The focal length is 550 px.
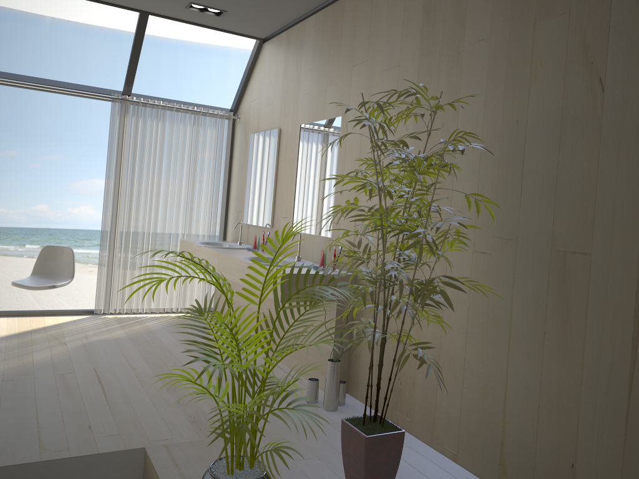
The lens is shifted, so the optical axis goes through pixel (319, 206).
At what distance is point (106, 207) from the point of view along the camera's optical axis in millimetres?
5186

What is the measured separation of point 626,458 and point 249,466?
4.44 ft

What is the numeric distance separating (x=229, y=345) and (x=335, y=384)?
1457 millimetres

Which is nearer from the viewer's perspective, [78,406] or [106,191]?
[78,406]

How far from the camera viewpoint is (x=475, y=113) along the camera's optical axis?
108 inches

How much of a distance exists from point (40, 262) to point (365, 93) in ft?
10.5

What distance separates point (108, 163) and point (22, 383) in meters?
2.42

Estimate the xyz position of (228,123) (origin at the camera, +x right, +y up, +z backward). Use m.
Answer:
(-0.94, 0.86, -5.73)

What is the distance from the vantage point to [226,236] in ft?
19.1

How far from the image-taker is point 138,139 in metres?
5.27

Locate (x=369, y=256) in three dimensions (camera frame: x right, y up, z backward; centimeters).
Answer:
(21, -21, -230)

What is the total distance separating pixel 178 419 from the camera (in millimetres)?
2946

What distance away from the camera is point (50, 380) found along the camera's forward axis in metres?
3.39

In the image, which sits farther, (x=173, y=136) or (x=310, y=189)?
(x=173, y=136)

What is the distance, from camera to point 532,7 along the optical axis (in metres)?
2.48

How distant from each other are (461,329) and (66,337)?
10.6ft

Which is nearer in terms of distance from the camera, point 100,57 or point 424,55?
point 424,55

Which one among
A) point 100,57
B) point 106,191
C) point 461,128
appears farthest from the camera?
point 100,57

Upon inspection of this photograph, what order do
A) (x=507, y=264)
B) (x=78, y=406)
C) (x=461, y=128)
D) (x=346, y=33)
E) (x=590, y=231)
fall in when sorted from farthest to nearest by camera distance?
(x=346, y=33) → (x=78, y=406) → (x=461, y=128) → (x=507, y=264) → (x=590, y=231)

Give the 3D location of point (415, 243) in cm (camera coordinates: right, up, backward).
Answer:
(36, -14, -206)

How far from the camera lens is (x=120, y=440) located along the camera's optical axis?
2.64m

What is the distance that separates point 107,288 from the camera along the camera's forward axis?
17.2 ft

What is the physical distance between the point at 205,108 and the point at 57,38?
1071 centimetres
